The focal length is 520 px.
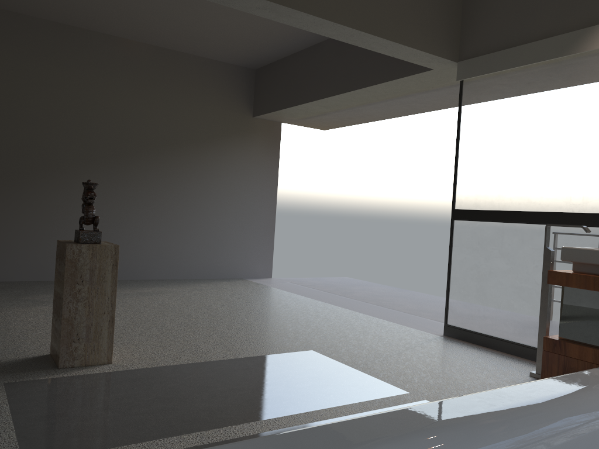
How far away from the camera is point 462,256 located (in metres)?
7.08

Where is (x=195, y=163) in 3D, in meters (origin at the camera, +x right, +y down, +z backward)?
(-1.41, -0.75, -6.98)

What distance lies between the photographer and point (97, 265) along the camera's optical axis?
298 cm

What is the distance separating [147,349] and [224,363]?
0.58 m

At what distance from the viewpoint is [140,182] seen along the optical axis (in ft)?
21.6

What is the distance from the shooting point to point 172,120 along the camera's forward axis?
22.3ft

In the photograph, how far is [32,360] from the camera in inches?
119

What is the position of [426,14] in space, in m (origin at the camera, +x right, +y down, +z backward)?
(1.01, -1.64, -4.14)

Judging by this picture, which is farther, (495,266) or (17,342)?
(495,266)

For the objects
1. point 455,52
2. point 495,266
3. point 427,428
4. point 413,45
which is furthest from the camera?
point 495,266

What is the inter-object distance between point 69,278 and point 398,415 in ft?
7.58

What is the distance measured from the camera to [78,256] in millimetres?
2921

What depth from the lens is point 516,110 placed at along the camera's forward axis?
6509mm

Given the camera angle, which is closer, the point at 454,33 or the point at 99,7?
the point at 454,33

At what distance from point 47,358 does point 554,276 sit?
305 centimetres

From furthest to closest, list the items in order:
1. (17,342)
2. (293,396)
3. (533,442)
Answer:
(17,342)
(293,396)
(533,442)

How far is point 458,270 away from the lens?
280 inches

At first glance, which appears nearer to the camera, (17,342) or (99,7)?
(17,342)

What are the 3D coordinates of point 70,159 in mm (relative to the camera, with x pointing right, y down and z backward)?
(-2705, -709, -6126)

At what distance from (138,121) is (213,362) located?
4224 mm

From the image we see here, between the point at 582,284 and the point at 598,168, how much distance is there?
10.8 feet

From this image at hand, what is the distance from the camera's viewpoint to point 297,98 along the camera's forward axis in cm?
646

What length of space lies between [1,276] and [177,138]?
8.65ft
